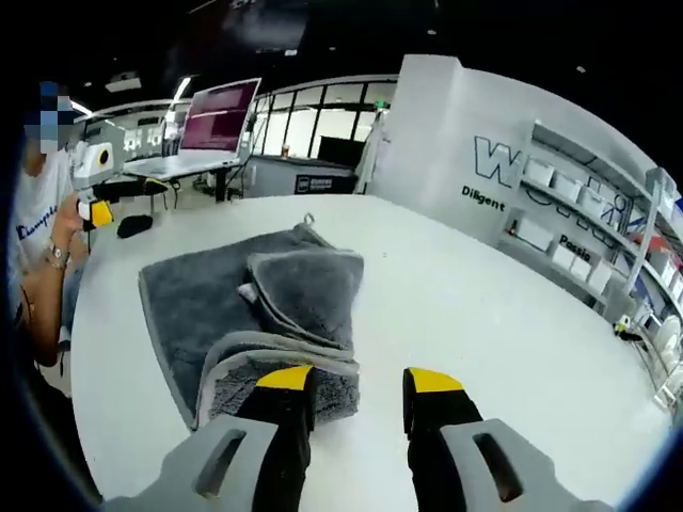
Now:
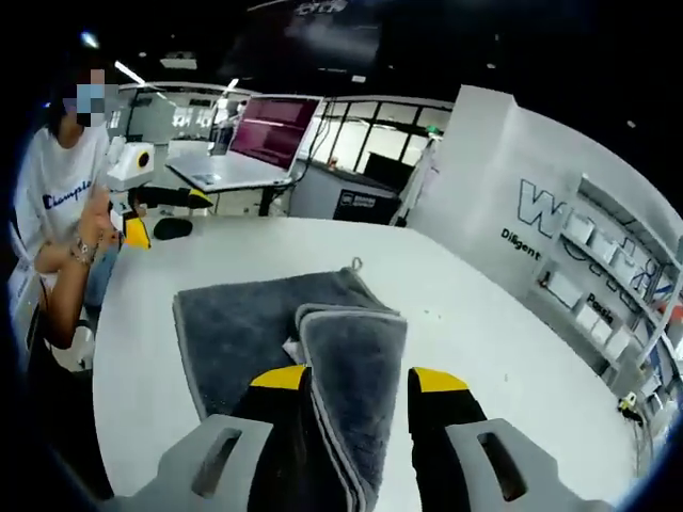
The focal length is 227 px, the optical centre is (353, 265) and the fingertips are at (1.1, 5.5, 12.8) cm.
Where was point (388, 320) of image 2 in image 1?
[342, 255]
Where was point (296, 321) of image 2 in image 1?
[248, 266]
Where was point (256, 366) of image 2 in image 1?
[214, 313]
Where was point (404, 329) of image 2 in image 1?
[361, 263]
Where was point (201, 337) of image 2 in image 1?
[161, 298]
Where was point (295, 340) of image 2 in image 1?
[248, 282]
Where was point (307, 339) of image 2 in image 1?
[260, 277]
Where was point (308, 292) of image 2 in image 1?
[263, 248]
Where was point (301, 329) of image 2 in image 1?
[253, 269]
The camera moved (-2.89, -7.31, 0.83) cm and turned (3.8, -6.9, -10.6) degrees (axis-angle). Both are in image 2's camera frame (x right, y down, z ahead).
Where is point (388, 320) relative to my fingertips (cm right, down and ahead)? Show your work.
In image 1: (342, 255)
Lens distortion: small
Corrected for the turn = (342, 255) rotated by (-3.8, 6.9, 10.6) degrees = (370, 271)
Disparity in y = 271 - 320 = -49 px
Pixels from centre = 271 - 265 = 6 px
Depth = (focal length × move down - pixels from centre × move ahead) / disparity = (227 × (-7.31) - 6 × 0.83) / (-49) = (-1659.37 - 4.98) / (-49) = -1664.35 / (-49) = 34.0 cm
Right of the camera ≈ 5.4 cm
Down from the camera ≈ 8.4 cm
Offset = (right, down, depth) - fingertips = (5.4, 8.4, 34.0) - (1.1, 5.5, 12.8) = (4.3, 2.9, 21.2) cm
Is that point where the fingertips would close? no
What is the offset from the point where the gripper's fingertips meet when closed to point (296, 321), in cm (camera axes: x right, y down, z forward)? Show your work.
In image 1: (248, 266)
Lens distortion: too large to triangulate
Estimated depth ≈ 28.4 cm
Right of the camera ≈ -7.5 cm
Down from the camera ≈ 7.3 cm
Offset = (right, down, depth) - fingertips = (-7.5, 7.3, 28.4) - (1.1, 5.5, 12.8) = (-8.6, 1.8, 15.6) cm
Is that point where the fingertips would close? no
